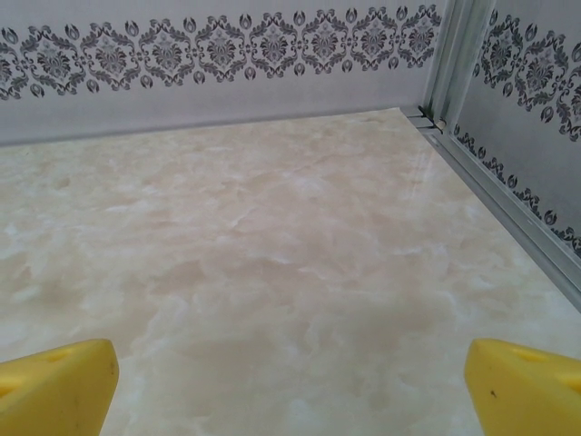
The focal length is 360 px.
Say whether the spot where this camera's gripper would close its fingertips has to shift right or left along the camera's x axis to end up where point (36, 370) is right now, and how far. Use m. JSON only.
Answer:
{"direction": "left", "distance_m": 0.053}

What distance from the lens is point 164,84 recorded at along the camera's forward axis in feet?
1.349

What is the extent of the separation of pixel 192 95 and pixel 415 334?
0.359 m

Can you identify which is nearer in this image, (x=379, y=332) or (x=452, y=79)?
(x=379, y=332)

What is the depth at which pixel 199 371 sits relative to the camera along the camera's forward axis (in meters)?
0.198

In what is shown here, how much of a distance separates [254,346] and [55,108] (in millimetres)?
374

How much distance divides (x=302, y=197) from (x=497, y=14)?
0.287m

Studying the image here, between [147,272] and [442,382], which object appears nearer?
[442,382]

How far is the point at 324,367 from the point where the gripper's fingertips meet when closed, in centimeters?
11.8

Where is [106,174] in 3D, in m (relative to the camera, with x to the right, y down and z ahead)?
(-0.172, -0.044, 0.332)

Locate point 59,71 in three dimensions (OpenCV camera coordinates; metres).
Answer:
(-0.251, -0.163, 0.383)

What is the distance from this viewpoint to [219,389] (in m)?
0.191

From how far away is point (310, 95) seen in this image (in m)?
0.452

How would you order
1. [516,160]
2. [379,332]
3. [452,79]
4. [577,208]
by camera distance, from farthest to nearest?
[452,79] > [516,160] > [577,208] > [379,332]

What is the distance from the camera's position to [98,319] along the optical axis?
0.724ft

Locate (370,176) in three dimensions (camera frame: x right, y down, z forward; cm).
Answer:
(7.5, -4.2, 33.6)

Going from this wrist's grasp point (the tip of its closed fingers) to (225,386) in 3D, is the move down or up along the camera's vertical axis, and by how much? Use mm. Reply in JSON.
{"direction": "down", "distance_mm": 54}

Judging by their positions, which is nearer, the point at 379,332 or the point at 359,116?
the point at 379,332

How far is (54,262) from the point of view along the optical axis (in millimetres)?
253

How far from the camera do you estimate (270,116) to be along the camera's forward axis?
45.9 centimetres

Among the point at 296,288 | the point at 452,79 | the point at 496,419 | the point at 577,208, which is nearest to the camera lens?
the point at 496,419

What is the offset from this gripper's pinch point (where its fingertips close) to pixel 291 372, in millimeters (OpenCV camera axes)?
(0, 49, 105)

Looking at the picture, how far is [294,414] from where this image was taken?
18.2cm

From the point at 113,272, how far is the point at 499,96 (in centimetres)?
40.3

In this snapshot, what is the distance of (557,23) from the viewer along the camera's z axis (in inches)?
12.00

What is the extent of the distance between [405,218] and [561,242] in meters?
0.120

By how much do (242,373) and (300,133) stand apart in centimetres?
27.0
